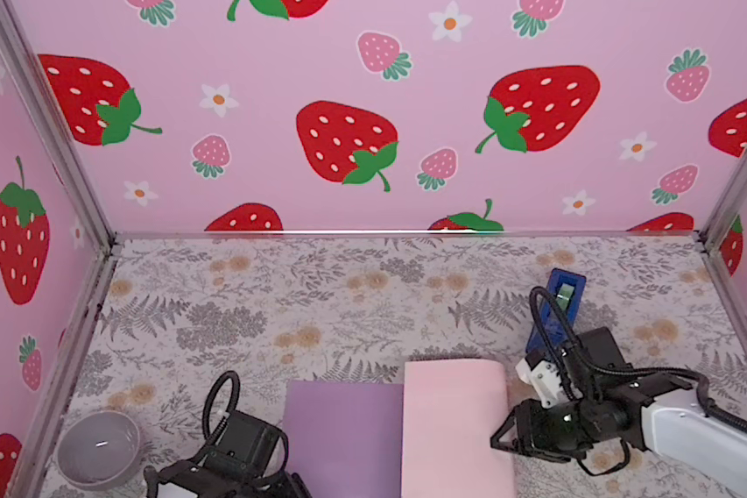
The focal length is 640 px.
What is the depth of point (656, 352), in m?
1.071
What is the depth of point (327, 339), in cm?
108.9
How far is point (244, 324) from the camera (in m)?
1.111
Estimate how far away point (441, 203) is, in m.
1.223
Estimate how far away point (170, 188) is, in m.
1.197
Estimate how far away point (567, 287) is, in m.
1.069
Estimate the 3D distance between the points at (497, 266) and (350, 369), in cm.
35.5
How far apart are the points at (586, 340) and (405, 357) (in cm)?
38.7
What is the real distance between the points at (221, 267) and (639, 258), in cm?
79.1
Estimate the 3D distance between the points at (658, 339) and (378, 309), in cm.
48.2
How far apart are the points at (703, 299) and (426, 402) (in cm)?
59.0
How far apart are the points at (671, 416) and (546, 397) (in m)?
0.226
